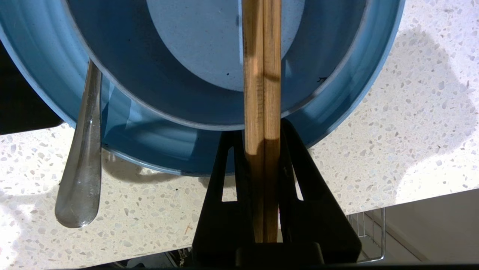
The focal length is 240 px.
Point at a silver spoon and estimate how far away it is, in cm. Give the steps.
Position in the image: (81, 180)
Edge pixels: (72, 228), (101, 83)
Size in pixels = sqrt((101 - 72)**2 + (228 - 83)**2) = 148 px
Real size ~ 7.4 cm
Depth = focal length * real size / size in pixels = 240 * 7.4 / 148 = 12.0 cm
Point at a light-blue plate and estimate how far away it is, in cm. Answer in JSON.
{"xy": [156, 150], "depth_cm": 14.2}
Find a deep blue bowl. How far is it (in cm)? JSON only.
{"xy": [179, 86], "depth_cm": 13.6}
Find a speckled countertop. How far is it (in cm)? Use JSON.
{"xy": [393, 131], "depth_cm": 17.3}
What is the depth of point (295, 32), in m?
0.148
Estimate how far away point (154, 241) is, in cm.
17.5
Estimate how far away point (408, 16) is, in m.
0.161
